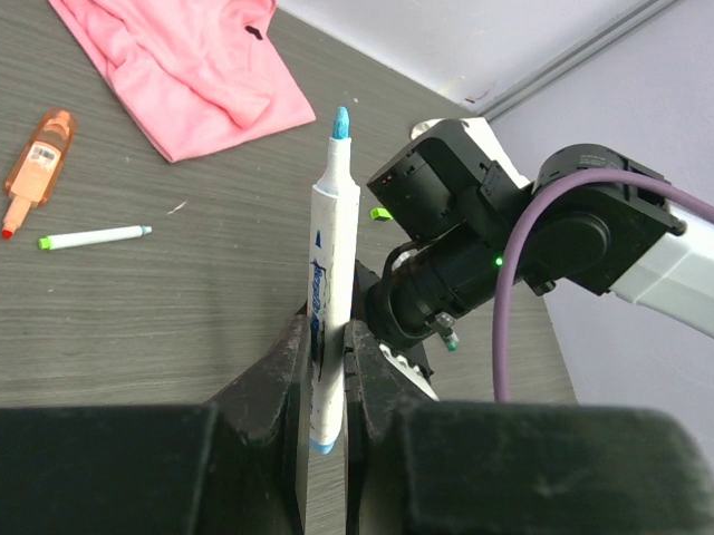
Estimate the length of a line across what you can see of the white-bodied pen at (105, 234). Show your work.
Physical span ≈ 8.1 cm
Opposite edges: (39, 244), (151, 228)
Span in pixels = sqrt((151 - 39)^2 + (244 - 228)^2) = 113 px
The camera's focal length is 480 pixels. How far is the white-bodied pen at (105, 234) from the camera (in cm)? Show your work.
Distance from the camera = focal length * physical span / span in pixels = 480 * 8.1 / 113 = 34.4 cm
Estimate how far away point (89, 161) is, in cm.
37.8
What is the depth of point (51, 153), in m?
0.345
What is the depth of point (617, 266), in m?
0.268
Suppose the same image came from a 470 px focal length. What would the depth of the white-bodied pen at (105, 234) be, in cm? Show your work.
Distance from the camera = focal length * physical span / span in pixels = 470 * 8.1 / 113 = 33.7 cm
